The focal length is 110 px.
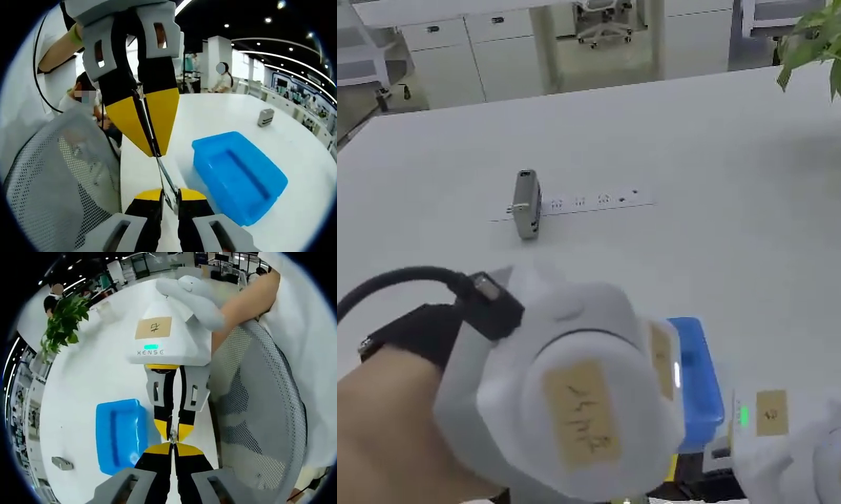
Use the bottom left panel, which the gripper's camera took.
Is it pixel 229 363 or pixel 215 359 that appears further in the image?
pixel 215 359

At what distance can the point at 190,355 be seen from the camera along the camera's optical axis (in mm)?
62

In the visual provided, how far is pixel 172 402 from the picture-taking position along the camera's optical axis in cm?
16.4

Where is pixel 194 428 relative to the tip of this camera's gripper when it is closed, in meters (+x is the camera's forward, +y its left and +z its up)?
(0.109, -0.040, -0.026)

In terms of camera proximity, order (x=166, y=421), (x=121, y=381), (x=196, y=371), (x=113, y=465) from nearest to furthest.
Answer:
(x=196, y=371), (x=166, y=421), (x=113, y=465), (x=121, y=381)

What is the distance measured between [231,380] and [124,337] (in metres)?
0.398

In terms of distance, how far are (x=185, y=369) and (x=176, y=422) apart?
146 millimetres

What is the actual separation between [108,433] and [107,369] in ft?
0.699

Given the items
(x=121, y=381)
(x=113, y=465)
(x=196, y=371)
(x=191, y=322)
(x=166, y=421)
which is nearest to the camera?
(x=191, y=322)

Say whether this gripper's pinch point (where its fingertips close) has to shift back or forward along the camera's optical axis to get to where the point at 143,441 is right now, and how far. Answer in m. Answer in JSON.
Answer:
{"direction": "forward", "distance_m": 0.086}

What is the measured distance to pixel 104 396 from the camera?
28.6cm

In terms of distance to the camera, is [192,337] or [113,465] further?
[113,465]

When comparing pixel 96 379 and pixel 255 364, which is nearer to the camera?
pixel 255 364

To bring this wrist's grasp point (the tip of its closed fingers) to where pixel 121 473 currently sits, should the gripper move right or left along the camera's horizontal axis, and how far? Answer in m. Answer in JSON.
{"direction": "left", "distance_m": 0.035}

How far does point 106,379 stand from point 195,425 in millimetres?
296

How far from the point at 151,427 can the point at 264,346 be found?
0.926 ft

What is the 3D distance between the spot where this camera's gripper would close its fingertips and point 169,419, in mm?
44

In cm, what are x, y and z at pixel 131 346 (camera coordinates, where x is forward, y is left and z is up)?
(6.5, 2.9, 2.8)

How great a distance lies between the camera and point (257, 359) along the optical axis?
15.3 cm

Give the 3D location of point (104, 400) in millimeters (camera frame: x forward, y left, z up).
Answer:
(282, 212, -32)

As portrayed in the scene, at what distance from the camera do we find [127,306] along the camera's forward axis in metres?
0.515

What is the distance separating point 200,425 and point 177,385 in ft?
0.362

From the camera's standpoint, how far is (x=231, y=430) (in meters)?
0.213

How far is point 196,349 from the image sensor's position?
0.206 ft

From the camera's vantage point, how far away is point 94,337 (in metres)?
0.432

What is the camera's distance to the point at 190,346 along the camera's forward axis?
0.061 metres

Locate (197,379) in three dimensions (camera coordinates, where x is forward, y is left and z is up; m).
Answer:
(0.127, -0.027, 0.011)
